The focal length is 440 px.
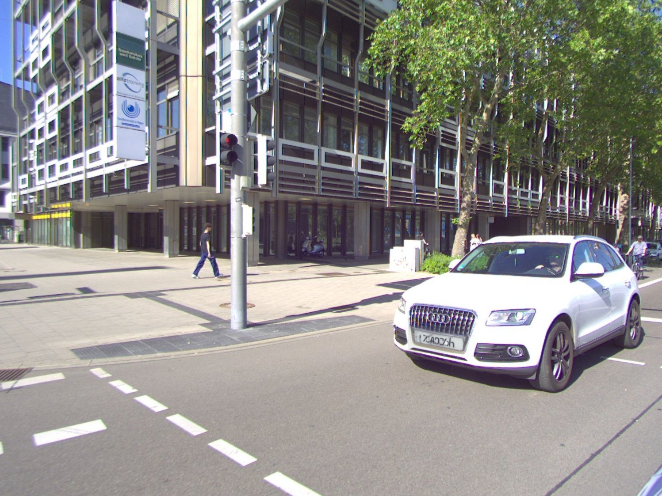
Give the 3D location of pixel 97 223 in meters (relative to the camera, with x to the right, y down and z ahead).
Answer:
(-18.92, -1.93, 35.46)

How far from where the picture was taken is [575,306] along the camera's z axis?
4.77m

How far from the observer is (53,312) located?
851cm

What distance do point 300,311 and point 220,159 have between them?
3482 mm

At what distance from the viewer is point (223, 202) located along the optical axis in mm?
26338

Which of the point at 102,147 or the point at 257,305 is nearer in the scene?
the point at 257,305

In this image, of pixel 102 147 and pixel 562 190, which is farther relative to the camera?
pixel 562 190

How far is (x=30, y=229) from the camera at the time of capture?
147ft

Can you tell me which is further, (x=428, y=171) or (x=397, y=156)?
(x=428, y=171)

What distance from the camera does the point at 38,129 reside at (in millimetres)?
28005

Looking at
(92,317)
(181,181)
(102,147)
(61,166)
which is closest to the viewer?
(92,317)

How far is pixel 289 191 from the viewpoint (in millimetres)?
19486

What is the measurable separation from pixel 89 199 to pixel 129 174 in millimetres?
9078

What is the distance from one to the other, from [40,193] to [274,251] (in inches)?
746

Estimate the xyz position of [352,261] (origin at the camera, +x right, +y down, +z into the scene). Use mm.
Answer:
(1085, 636, 22050)

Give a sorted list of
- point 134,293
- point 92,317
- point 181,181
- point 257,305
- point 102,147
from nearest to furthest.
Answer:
point 92,317, point 257,305, point 134,293, point 181,181, point 102,147

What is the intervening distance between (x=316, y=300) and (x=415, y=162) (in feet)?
52.5

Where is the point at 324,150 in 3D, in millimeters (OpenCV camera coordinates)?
(-288, -4189, 19490)

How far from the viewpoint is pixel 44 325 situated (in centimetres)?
740

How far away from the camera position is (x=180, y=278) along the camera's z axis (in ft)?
46.0

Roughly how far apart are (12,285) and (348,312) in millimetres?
9421

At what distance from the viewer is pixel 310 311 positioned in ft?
30.1

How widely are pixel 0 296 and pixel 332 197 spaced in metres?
14.5
